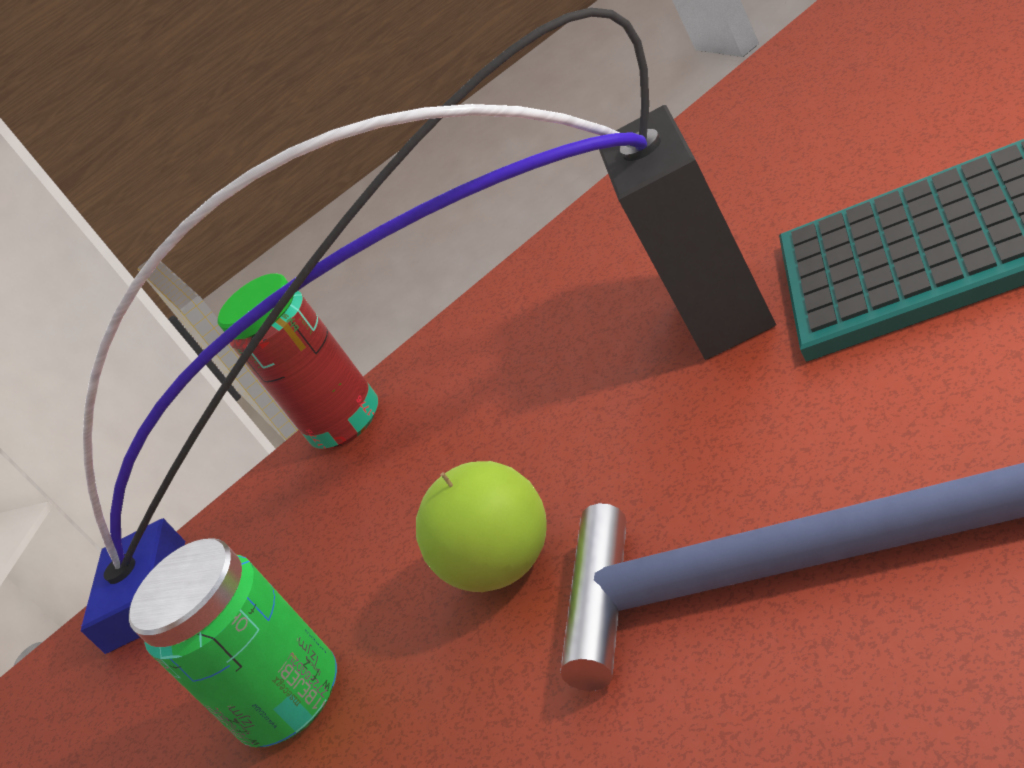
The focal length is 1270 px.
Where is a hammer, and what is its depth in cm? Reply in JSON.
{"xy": [756, 556], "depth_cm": 64.5}
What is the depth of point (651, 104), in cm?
331.9
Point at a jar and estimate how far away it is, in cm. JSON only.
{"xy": [233, 642], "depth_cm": 70.2}
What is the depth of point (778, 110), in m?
1.020
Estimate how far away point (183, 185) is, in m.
3.697
